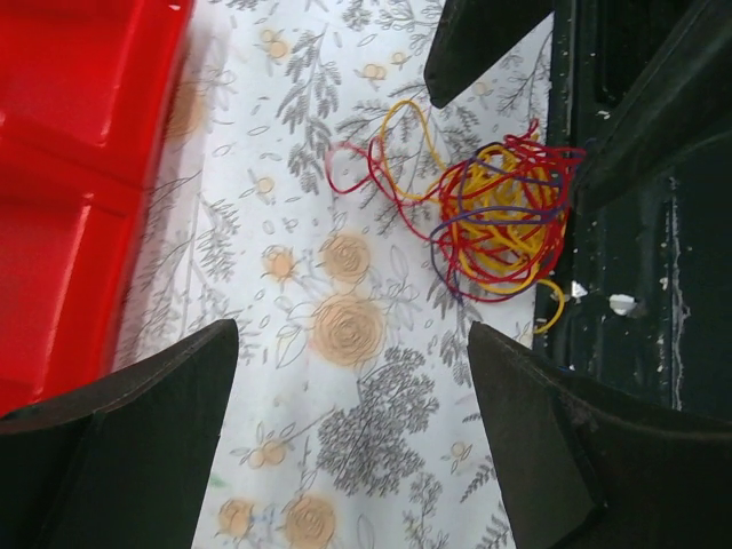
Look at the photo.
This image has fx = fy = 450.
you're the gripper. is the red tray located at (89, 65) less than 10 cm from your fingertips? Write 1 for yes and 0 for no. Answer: 0
